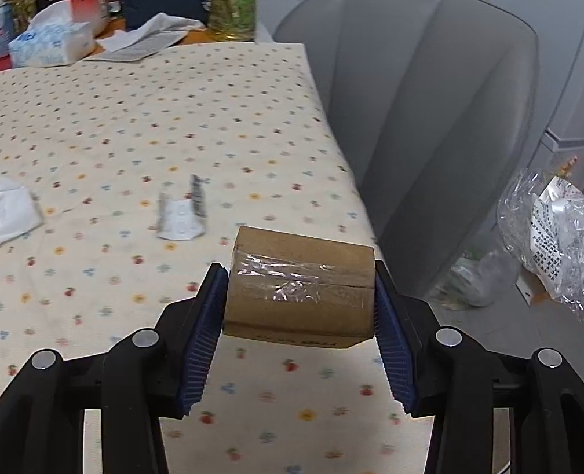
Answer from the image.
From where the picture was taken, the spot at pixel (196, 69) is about 17.5 inches away.
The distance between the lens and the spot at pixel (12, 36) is 18.4 inches.
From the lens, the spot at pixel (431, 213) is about 19.5 inches away.
